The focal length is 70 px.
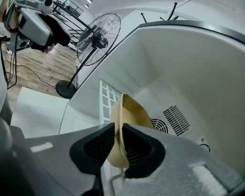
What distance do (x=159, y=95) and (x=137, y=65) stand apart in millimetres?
134

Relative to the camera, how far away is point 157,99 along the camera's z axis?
252 millimetres

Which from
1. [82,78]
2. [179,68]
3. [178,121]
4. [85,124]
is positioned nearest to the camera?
[179,68]

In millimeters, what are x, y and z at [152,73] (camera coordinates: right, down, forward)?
(119, -95, 260)

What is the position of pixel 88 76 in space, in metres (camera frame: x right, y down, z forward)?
(-0.115, -0.074, 0.223)

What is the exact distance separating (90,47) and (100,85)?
95.7 centimetres

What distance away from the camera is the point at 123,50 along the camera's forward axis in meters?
0.180

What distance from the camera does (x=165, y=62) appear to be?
0.164m

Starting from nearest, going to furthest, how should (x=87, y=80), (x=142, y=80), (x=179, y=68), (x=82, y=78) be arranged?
(x=179, y=68), (x=87, y=80), (x=142, y=80), (x=82, y=78)

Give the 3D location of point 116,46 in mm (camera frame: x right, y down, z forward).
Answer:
(-14, -144, 172)

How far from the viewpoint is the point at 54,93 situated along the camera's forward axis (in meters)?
0.938

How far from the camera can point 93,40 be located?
2.360 ft

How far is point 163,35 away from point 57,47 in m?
3.019

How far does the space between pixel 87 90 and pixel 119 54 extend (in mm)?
169

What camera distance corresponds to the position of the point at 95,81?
0.761 feet

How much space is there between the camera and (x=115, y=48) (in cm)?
17.4

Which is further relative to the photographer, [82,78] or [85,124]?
[82,78]

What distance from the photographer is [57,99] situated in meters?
0.290

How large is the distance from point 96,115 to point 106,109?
8.91 inches

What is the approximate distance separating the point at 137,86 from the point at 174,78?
145 mm

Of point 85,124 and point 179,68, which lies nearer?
point 179,68

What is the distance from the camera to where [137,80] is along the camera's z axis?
268mm

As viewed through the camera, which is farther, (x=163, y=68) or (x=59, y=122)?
(x=59, y=122)
